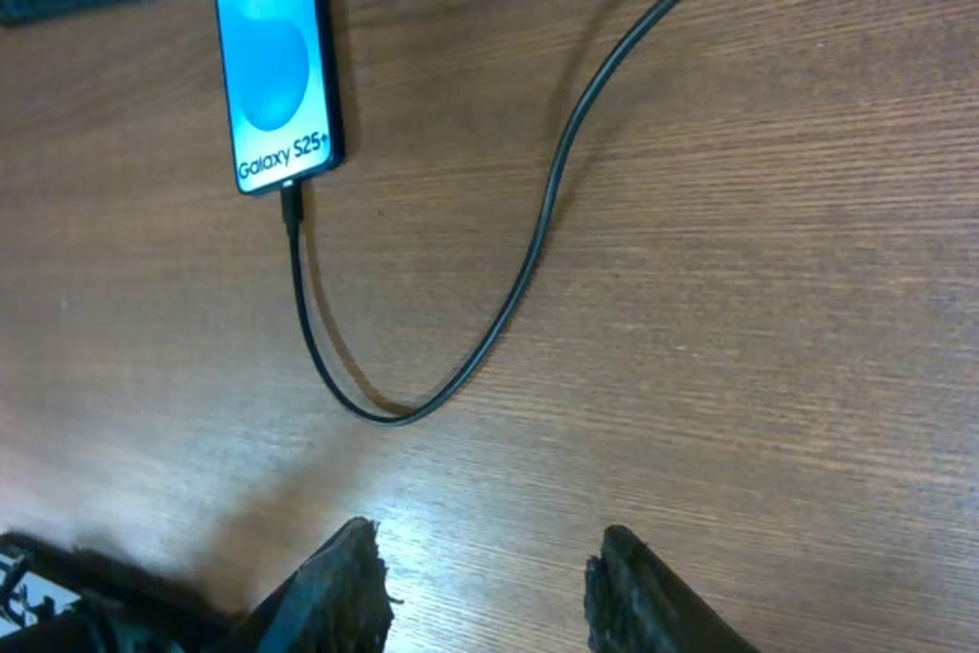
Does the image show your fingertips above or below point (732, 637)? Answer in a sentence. The fingertips appear above point (732, 637) in the image.
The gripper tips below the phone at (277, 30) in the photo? Yep.
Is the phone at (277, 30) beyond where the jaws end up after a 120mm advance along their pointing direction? yep
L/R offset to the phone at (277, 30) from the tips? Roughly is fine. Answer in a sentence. Measured left/right from the fingertips, the phone at (277, 30) sits 111mm to the left.
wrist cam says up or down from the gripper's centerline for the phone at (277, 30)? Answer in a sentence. To face the phone at (277, 30) head-on, the arm should shift in its camera frame up.
